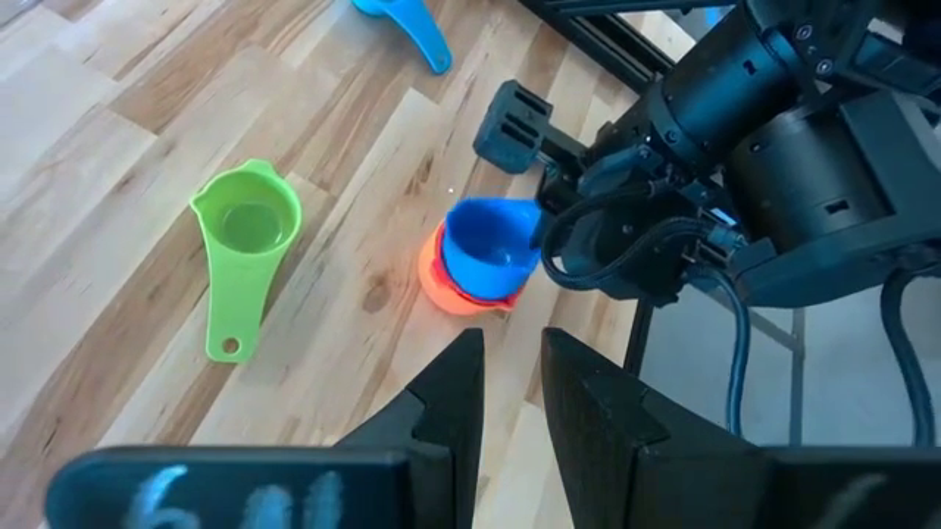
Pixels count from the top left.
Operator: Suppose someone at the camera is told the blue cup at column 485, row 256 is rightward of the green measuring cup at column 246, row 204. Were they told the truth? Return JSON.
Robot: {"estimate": "yes"}
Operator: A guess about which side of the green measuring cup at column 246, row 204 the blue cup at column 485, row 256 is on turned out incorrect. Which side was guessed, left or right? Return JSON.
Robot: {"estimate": "left"}
